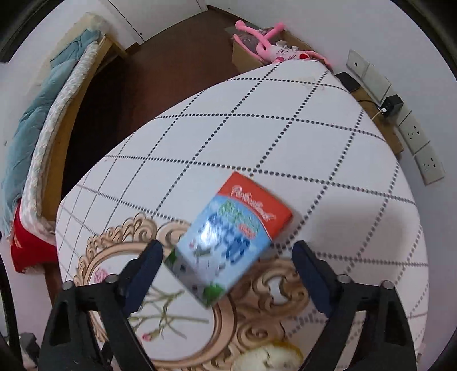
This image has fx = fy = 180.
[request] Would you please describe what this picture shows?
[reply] A close view from a gripper shows a small cylindrical item with an orange top and a pale wrapper on a white surface with a dashed and floral pattern, with a brown floor, a power strip, a pink object and some bedding in the background.
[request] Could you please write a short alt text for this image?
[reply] A small orange-topped cylindrical object on a patterned white surface, with dark gripper fingers at the bottom edge.
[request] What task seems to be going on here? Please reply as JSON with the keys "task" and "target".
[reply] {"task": "apparently reaching toward an object, perhaps to pick it up", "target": "small cylindrical object with an orange top"}
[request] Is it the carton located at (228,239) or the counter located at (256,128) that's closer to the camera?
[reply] the carton
